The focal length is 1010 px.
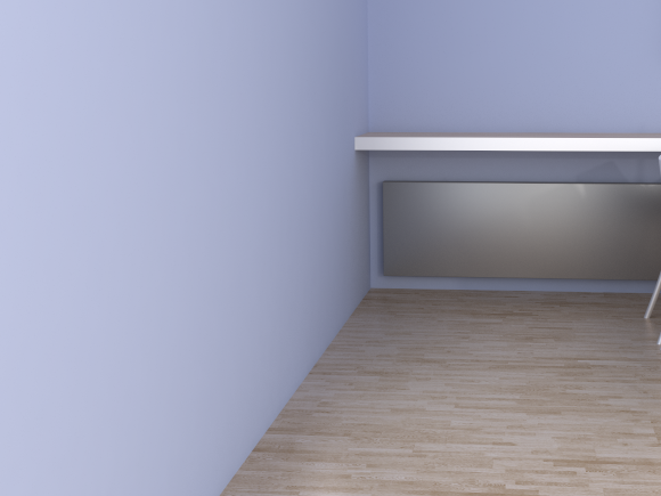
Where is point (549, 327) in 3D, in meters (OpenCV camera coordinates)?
(1.00, 0.36, 4.53)

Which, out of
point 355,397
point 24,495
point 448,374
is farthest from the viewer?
point 448,374

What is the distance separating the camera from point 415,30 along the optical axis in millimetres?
5217

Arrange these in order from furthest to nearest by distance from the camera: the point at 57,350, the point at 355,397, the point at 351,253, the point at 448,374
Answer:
the point at 351,253 > the point at 448,374 > the point at 355,397 > the point at 57,350

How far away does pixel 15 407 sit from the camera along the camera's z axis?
5.51ft

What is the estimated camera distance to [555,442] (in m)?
3.09

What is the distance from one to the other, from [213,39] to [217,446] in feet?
3.55

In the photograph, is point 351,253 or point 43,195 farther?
point 351,253

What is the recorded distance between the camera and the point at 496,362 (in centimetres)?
400

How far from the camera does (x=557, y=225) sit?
516 cm

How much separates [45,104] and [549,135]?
3.56 meters

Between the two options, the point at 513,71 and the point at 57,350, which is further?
the point at 513,71

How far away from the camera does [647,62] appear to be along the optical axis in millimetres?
5020

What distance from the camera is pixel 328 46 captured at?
423 cm

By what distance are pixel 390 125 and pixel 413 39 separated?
46 cm

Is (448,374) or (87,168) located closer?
(87,168)

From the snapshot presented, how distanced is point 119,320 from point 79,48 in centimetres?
55

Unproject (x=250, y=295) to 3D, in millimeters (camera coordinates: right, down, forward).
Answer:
(-239, 144, 3071)

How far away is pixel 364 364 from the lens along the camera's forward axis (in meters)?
4.02

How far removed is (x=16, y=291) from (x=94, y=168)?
365 millimetres

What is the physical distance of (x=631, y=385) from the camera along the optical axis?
11.9ft

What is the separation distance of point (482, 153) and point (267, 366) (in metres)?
2.38

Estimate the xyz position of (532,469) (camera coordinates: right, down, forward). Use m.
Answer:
(0.59, 0.64, 2.89)
